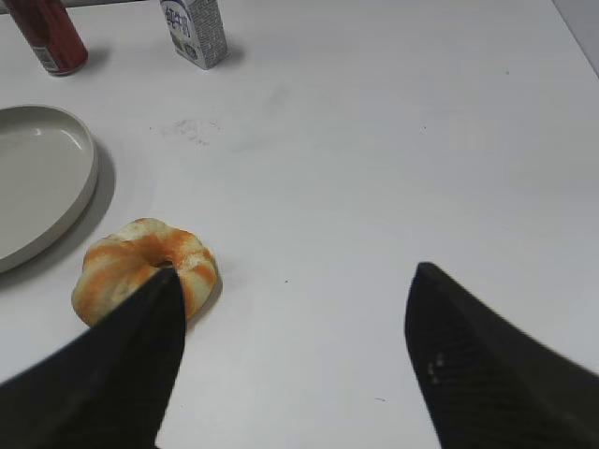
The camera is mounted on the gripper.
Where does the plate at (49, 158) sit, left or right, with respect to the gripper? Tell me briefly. Left, judging by the image.
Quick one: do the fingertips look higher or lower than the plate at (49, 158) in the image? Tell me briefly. In the image, the fingertips appear lower than the plate at (49, 158).
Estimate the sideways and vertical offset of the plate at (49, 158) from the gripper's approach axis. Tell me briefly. Shift 0.246m left and 0.077m down.
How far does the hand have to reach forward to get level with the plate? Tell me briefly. Approximately 0.358m.
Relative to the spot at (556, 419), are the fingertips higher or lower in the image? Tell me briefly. The fingertips are higher in the image.
